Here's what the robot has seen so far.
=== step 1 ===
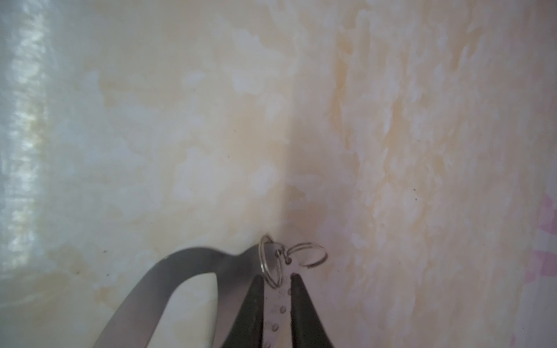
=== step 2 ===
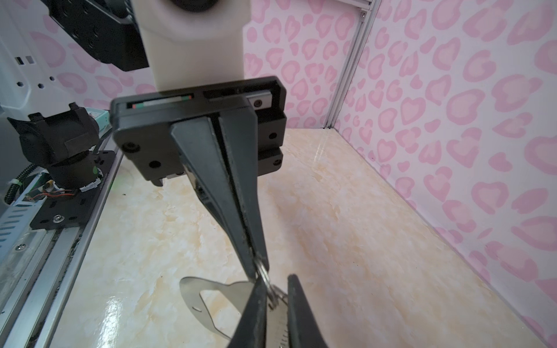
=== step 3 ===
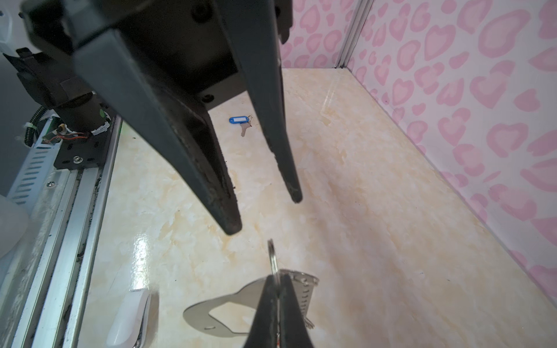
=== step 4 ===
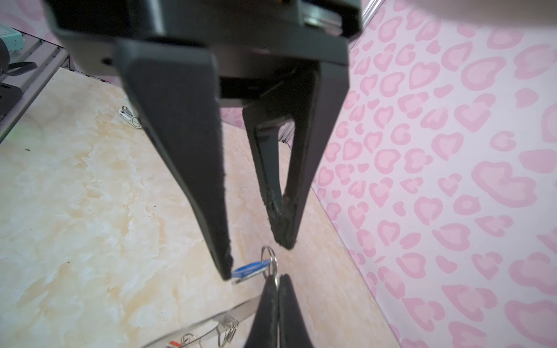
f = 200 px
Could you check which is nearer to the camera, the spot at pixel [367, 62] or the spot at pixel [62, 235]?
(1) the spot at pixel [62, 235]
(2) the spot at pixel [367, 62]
1
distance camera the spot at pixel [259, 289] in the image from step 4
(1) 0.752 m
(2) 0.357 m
2
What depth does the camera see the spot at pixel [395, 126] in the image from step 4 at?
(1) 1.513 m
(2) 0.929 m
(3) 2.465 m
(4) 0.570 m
4
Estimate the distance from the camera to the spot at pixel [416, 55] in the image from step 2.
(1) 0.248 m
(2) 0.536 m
2
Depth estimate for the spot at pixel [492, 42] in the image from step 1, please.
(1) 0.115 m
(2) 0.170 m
2
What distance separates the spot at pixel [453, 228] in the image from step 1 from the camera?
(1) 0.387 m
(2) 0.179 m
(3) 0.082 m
2
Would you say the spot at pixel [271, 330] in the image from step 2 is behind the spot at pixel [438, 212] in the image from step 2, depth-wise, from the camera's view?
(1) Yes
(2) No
2
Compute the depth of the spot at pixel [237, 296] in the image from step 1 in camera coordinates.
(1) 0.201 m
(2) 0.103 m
2
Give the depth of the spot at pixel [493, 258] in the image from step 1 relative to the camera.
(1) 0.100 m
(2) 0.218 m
2
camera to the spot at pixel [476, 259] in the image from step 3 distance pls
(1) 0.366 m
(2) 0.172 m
1
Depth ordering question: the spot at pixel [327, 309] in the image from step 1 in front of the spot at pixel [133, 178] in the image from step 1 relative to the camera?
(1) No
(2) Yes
1
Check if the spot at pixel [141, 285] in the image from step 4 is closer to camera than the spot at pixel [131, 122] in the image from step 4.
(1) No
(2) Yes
2
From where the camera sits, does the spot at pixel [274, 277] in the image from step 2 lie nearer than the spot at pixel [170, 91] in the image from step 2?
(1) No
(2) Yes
1
